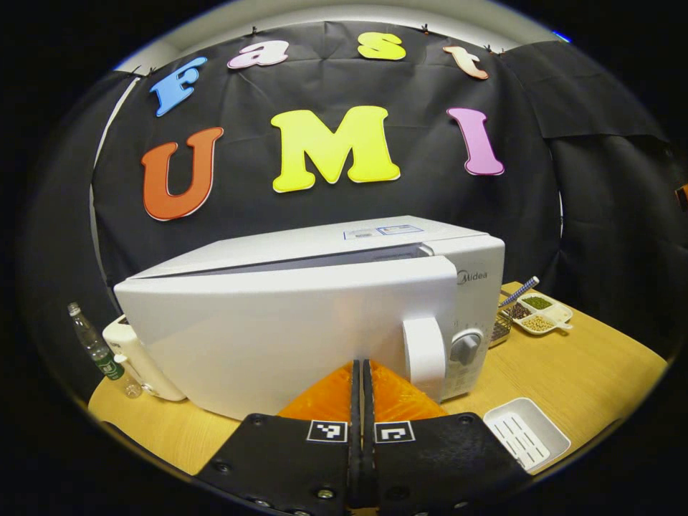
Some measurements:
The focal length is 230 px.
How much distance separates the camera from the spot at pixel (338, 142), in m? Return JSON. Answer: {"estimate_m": 0.560}
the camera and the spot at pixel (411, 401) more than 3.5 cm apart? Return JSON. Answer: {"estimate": true}
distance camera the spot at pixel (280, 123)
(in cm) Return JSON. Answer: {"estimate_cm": 52.7}
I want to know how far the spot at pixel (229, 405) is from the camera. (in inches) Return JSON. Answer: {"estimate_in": 6.4}
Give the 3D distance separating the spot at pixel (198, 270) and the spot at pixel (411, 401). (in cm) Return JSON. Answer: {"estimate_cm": 17.9}
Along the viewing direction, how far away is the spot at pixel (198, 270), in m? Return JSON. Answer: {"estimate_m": 0.160}
